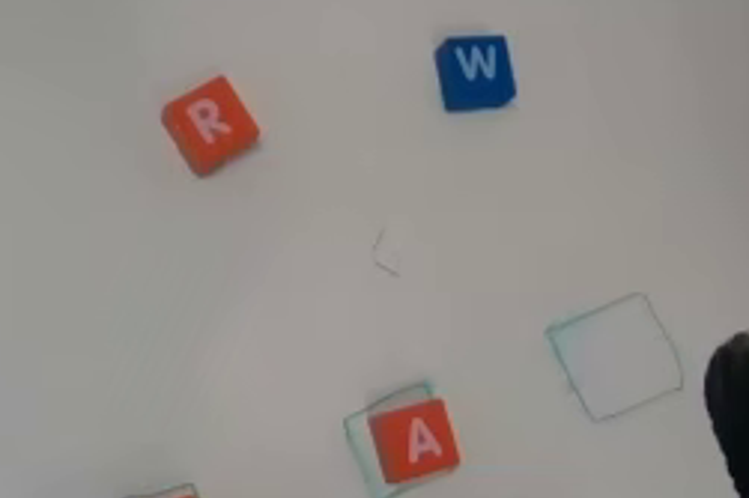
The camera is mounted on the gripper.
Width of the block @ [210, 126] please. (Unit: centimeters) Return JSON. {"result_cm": 3.2}
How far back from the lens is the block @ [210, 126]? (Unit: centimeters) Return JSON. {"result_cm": 39.9}
